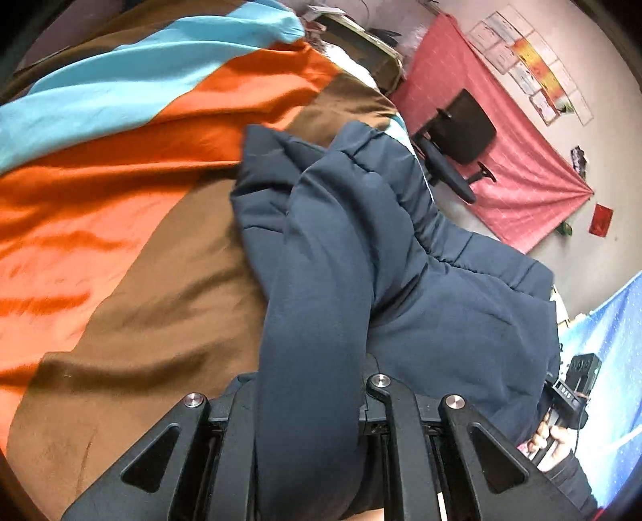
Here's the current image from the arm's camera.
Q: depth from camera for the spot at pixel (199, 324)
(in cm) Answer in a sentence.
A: In camera coordinates, the spot at pixel (199, 324) has a depth of 14.2 cm.
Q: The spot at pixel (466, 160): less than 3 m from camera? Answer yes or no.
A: Yes.
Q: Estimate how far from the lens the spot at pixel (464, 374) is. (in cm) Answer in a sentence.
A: The camera is separated from the spot at pixel (464, 374) by 12.9 cm.
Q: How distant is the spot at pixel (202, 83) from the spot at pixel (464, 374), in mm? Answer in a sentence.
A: Going straight from the spot at pixel (464, 374) to the spot at pixel (202, 83) covers 352 mm.
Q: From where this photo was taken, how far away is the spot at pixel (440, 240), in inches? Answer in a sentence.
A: In this image, the depth of the spot at pixel (440, 240) is roughly 6.8 in.
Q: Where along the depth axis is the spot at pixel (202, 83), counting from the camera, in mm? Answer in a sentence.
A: The spot at pixel (202, 83) lies at roughly 184 mm from the camera.
